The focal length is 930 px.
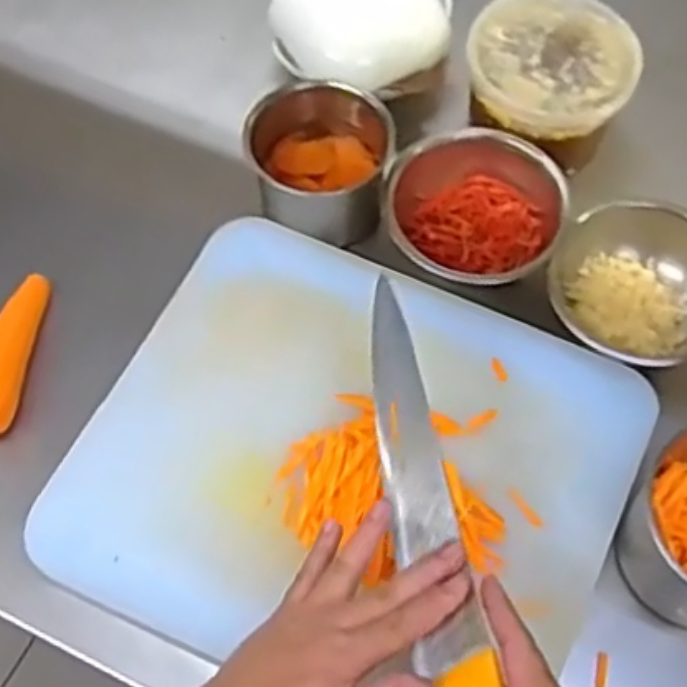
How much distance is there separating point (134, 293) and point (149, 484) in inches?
7.05

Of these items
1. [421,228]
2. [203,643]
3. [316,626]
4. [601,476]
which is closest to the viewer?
[316,626]

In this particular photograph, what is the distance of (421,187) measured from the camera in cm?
83.1

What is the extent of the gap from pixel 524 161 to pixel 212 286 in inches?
11.51

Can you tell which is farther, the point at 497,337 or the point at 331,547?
the point at 497,337

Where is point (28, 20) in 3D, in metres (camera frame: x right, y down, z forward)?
(-0.320, -0.324, 1.001)

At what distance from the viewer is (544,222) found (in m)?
0.810

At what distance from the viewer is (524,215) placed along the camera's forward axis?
0.813m

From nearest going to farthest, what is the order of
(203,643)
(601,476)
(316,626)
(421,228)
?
(316,626)
(203,643)
(601,476)
(421,228)

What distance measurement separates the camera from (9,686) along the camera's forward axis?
1.480 metres

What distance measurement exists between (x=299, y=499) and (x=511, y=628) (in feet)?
0.705

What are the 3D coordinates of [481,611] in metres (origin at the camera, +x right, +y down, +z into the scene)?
(0.079, 0.154, 0.516)

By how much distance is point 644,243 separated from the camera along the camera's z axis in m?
0.772

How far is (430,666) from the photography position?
51.4 cm

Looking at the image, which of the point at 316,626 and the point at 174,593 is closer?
the point at 316,626

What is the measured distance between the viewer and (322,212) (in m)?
0.824

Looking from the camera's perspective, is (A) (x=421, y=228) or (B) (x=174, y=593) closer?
(B) (x=174, y=593)

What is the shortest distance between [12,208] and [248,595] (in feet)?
1.537

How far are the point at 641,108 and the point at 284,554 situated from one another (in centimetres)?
81.4

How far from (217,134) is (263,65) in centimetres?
9.3

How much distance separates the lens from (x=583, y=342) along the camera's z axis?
29.06 inches

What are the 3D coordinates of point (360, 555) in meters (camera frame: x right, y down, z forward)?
(0.011, 0.127, 0.543)

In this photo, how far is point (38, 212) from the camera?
89.2 centimetres
